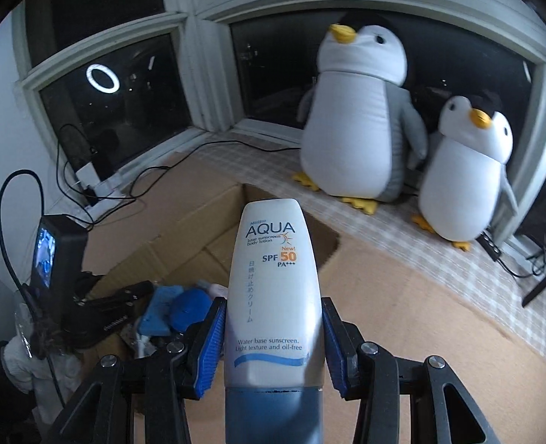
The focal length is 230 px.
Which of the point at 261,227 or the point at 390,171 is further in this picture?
the point at 390,171

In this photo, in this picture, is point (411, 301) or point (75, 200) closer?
point (411, 301)

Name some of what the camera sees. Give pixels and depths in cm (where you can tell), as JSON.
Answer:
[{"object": "small lit screen", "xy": [46, 260]}, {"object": "white sunscreen tube", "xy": [274, 283], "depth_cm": 10.1}]

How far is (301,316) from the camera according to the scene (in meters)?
0.092

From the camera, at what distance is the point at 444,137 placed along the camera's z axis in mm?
227

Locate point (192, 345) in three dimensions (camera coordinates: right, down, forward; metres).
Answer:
(-0.030, 0.046, 0.075)

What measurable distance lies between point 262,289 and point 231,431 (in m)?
0.065

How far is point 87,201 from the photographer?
38.8cm

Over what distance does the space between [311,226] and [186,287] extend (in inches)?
6.65

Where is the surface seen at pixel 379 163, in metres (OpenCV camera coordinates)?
(0.145, -0.083, 0.291)

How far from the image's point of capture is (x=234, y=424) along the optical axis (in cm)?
6.5

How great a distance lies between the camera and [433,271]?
25.2 centimetres

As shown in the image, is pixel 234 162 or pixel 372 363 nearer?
pixel 372 363

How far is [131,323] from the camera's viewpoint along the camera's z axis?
21.4 centimetres

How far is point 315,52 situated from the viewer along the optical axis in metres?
0.367

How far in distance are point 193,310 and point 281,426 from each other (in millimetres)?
166

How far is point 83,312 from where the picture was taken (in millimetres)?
152

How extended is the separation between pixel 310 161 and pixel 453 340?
0.326 metres
